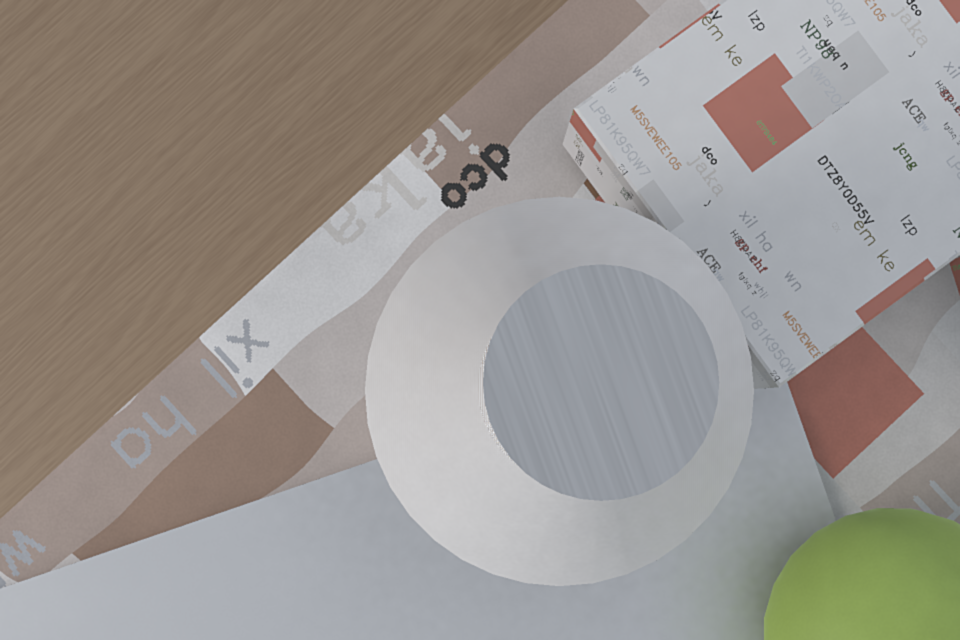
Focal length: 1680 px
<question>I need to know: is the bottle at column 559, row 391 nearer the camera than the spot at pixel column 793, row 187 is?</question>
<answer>Yep</answer>
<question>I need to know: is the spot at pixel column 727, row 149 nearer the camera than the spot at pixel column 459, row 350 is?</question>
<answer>Nope</answer>
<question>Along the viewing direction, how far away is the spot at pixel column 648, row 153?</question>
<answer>453 millimeters</answer>
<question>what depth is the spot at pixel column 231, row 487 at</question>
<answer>514 millimeters</answer>
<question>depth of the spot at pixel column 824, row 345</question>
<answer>450 millimeters</answer>
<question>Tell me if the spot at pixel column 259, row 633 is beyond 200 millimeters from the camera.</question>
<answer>Yep</answer>
